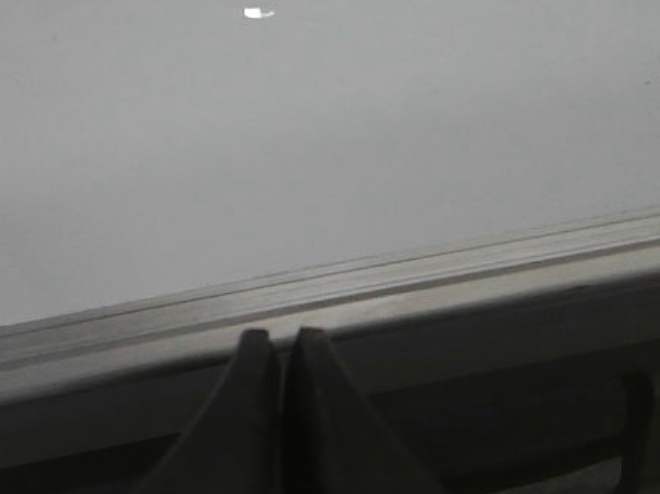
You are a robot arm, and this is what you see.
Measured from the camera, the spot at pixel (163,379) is 0.173 m away.
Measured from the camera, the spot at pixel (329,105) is 0.198 m away.
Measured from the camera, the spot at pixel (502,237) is 0.200 m away.
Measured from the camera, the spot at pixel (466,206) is 0.200 m away.
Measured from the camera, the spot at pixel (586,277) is 0.190 m away.
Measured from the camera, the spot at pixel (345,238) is 0.196 m away.
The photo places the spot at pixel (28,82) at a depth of 0.190 m.
